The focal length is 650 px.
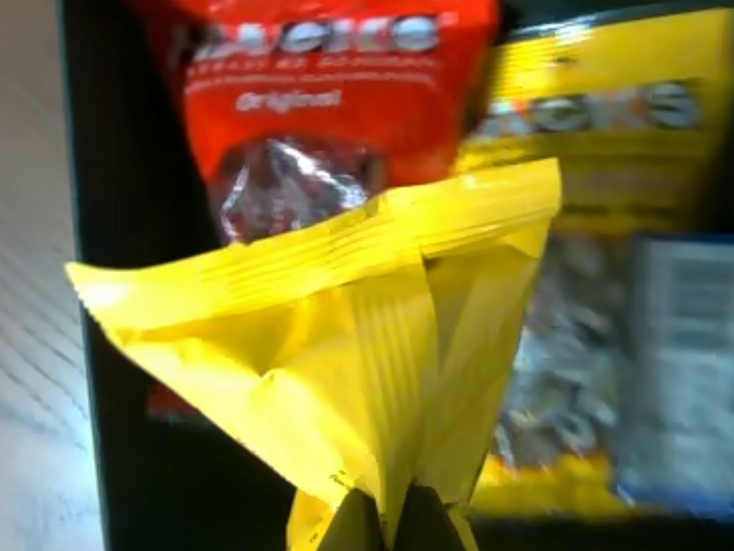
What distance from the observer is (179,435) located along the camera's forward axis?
21.5 centimetres

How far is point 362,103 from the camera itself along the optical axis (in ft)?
0.627

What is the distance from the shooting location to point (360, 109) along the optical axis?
0.626ft

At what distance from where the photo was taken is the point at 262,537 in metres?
0.212

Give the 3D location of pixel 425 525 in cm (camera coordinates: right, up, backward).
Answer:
(0.7, -3.1, -8.0)

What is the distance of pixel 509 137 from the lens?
0.691ft

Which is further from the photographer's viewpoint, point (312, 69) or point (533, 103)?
point (533, 103)

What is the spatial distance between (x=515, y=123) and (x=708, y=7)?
0.067m

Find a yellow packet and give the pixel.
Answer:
(354, 320)

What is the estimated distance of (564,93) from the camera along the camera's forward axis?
8.37 inches

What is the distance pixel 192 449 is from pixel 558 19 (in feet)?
0.615

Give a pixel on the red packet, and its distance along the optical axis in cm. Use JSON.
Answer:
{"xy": [296, 103], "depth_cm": 19.2}

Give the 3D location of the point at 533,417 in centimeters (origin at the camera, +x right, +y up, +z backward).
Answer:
(5.4, -4.6, -20.8)

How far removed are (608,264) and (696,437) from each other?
5.6 centimetres

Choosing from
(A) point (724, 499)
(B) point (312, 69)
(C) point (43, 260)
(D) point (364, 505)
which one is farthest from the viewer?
(C) point (43, 260)

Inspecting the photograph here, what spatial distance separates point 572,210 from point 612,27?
6.2 cm

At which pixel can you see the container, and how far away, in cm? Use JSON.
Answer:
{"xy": [113, 523], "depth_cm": 18.3}

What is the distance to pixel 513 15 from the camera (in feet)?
0.696

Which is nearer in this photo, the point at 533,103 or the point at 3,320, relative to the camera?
the point at 533,103

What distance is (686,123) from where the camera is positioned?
20.2 cm
